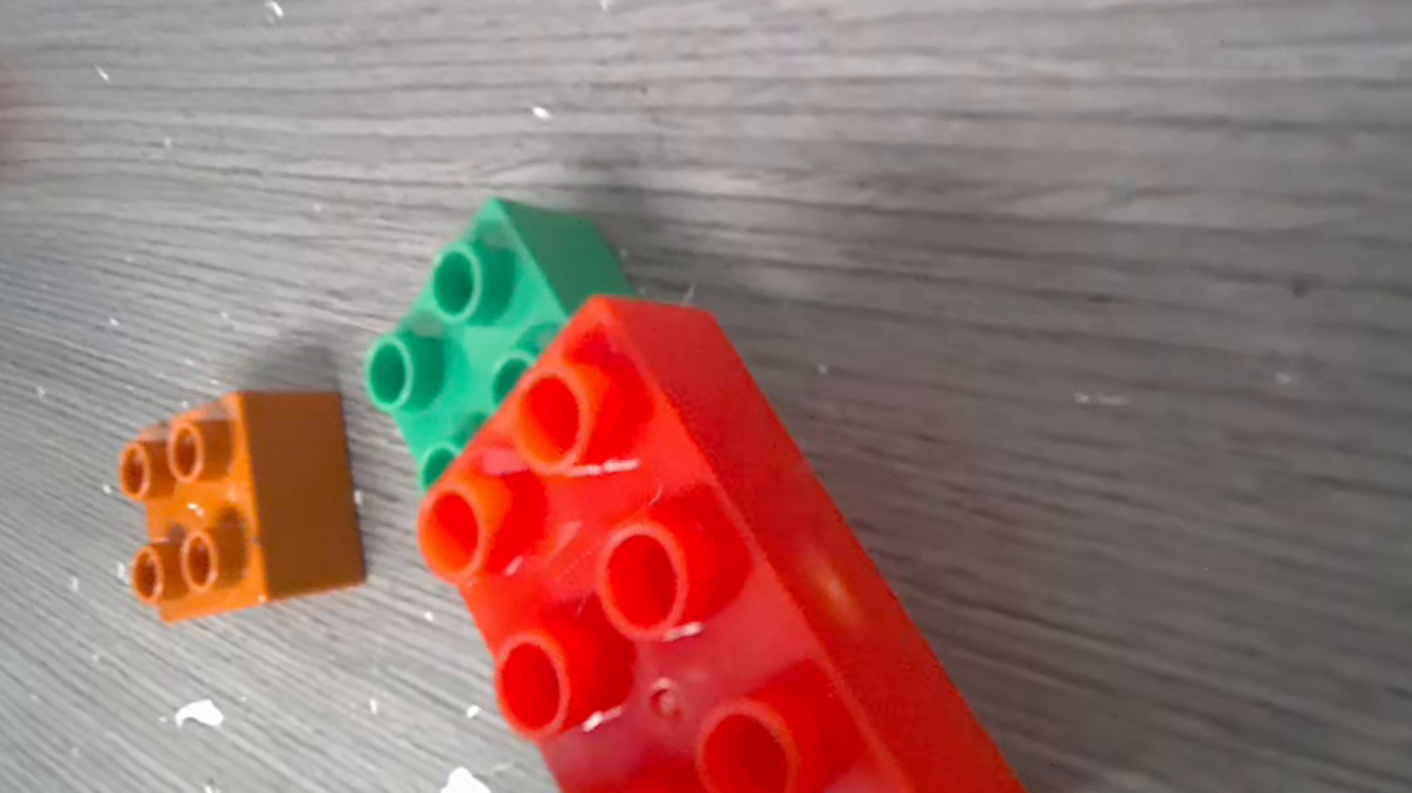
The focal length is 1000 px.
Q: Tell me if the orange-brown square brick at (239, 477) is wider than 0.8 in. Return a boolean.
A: true
